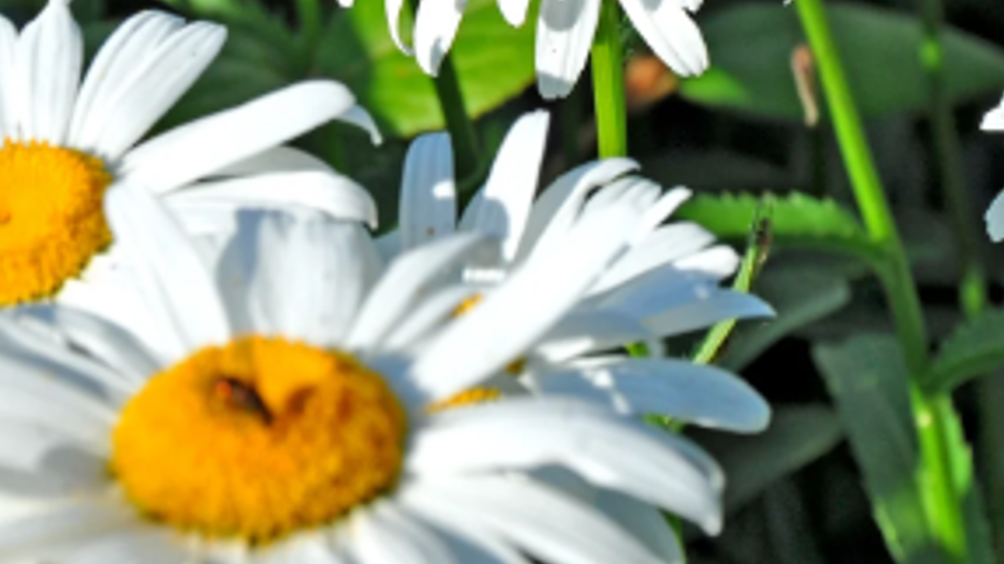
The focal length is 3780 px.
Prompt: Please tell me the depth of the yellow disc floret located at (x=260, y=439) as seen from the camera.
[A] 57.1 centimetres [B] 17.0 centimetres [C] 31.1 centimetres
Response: C

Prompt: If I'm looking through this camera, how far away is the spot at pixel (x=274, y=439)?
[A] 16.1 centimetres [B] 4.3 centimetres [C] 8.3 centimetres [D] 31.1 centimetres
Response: D

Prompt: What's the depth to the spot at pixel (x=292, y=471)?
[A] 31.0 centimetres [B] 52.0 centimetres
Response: A

